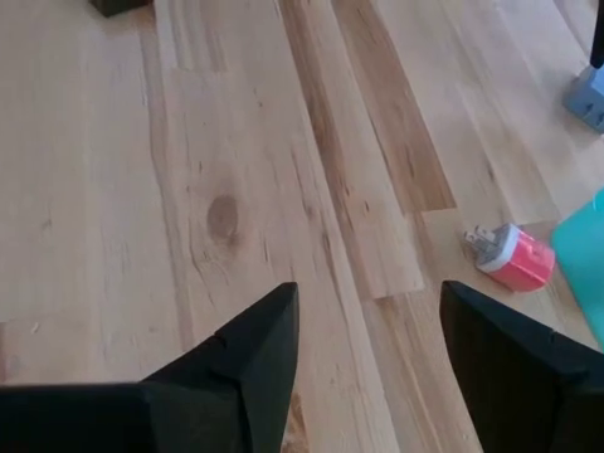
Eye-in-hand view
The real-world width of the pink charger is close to 1.3 in.
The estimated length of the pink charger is 2.0 in.
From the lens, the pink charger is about 9.4 in away.
